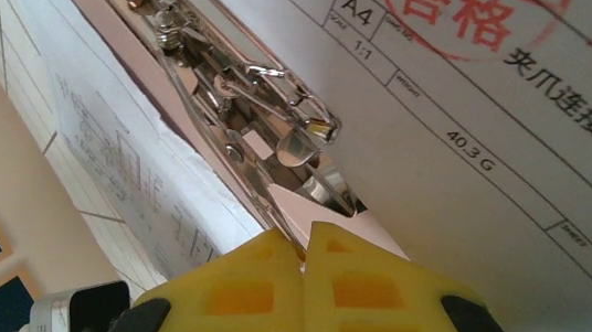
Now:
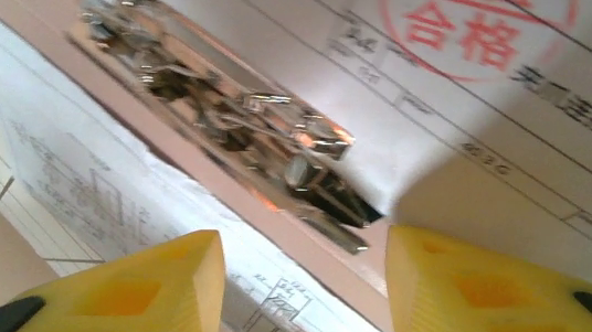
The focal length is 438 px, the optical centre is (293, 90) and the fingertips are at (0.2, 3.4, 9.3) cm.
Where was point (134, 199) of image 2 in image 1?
[149, 165]
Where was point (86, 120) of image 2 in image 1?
[112, 81]
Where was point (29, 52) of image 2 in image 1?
[69, 7]
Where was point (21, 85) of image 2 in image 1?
[63, 40]
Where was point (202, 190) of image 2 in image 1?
[205, 165]
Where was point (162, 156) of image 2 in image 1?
[172, 125]
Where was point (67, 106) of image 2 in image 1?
[98, 65]
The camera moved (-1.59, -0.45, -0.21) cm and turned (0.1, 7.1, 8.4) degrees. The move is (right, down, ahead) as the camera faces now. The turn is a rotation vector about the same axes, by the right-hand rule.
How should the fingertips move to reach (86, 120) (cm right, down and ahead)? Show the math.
In image 1: (112, 81)
Lens distortion: small
With the camera's turn undone = (112, 81) rotated by (-0.1, -7.1, -8.4) degrees = (46, 114)
Parallax in x = 46 - 86 = -40 px
Pixels from centre = 46 - 293 = -247 px
Depth = (focal length * move right - pixels from centre * move ahead) / parallax = (438 * (-1.59) - (-247) * (-0.21)) / (-40) = (-696.42 - 51.87) / (-40) = -748.29 / (-40) = 18.7 cm
Right of the camera = (x - centre x) * depth / focal length = (86 - 293) * 18.7 / 438 = -8.8 cm
Down from the camera = (y - centre y) * depth / focal length = (120 - 90) * 18.7 / 438 = 1.3 cm
From the fingertips = (right, down, depth) - fingertips = (-8.8, 1.3, 18.7) - (0.2, 3.4, 9.3) = (-9.0, -2.1, 9.4) cm
Between the fingers? no
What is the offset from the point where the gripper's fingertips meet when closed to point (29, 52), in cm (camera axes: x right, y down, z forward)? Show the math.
In image 1: (69, 7)
Lens distortion: small
With the camera's turn undone = (69, 7) rotated by (-0.1, -7.1, -8.4) degrees = (-15, 42)
Parallax in x = -15 - 29 = -44 px
Pixels from centre = -15 - 293 = -308 px
Depth = (focal length * move right - pixels from centre * move ahead) / parallax = (438 * (-1.59) - (-308) * (-0.21)) / (-44) = (-696.42 - 64.68) / (-44) = -761.1 / (-44) = 17.3 cm
Right of the camera ~ -10.6 cm
Down from the camera ~ -1.5 cm
From the fingertips = (right, down, depth) - fingertips = (-10.6, -1.5, 17.3) - (0.2, 3.4, 9.3) = (-10.8, -4.9, 8.0) cm
Between the fingers? no
